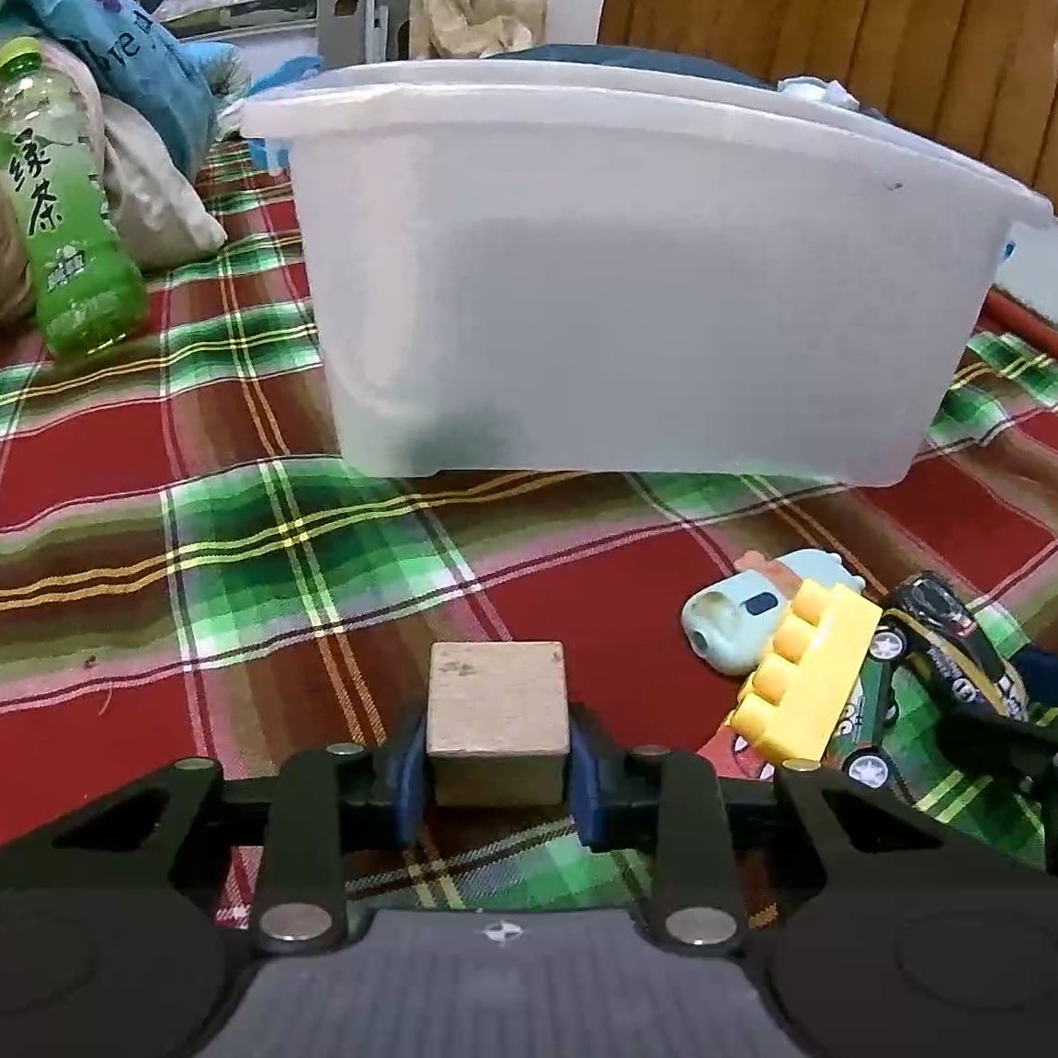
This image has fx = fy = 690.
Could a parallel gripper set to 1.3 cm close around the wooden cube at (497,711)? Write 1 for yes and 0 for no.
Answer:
0
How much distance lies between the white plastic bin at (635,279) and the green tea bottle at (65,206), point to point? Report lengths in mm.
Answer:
298 mm
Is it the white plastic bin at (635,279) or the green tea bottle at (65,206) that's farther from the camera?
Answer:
the green tea bottle
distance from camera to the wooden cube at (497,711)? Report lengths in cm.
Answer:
12.9 cm
